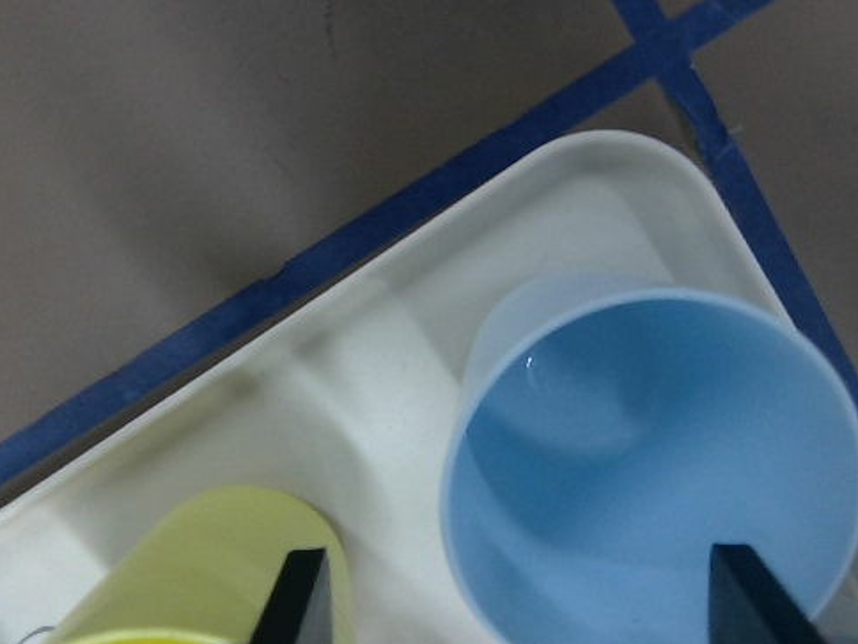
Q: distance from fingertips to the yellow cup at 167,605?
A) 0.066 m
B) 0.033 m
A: A)
